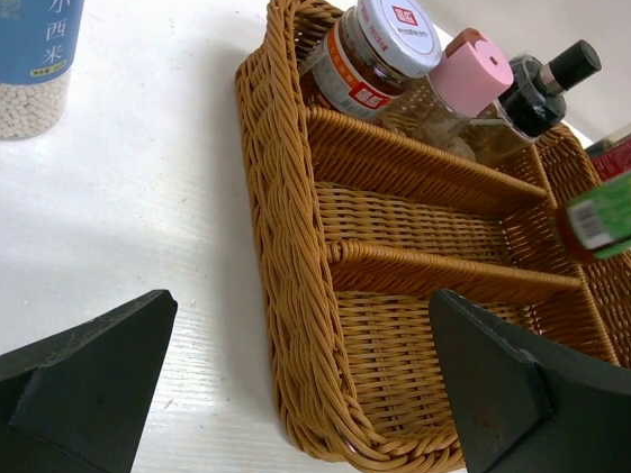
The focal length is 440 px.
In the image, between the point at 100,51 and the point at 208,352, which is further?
the point at 100,51

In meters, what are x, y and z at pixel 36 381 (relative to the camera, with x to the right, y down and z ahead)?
(-0.051, 0.027, 0.079)

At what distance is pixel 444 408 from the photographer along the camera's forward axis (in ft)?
0.923

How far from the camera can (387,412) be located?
0.831ft

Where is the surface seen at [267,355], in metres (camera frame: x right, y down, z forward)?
(-0.026, 0.065, 0.237)

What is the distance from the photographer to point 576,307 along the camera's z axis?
0.351 m

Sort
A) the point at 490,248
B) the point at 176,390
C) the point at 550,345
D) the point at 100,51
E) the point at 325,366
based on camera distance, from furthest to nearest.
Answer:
the point at 490,248
the point at 100,51
the point at 176,390
the point at 325,366
the point at 550,345

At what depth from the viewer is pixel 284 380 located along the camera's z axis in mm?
220

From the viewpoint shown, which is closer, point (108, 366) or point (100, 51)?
point (108, 366)

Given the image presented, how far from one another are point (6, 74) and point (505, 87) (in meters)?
0.268

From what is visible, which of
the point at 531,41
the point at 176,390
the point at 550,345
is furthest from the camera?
the point at 531,41

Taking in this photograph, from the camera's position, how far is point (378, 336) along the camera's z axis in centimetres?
27.4

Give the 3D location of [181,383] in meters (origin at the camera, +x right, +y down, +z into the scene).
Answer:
(-0.064, 0.070, 0.206)

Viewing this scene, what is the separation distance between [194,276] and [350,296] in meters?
0.097

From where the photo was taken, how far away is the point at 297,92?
0.817ft

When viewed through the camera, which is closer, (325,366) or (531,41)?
(325,366)

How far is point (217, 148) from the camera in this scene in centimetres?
27.9

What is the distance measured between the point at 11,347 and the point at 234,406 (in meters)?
0.101

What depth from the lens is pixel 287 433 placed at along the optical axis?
0.220 meters

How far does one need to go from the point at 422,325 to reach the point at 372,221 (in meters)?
0.081

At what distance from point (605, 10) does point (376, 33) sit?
498 mm

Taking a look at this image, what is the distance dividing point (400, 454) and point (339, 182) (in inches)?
7.34

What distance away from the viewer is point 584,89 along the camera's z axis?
67.9cm
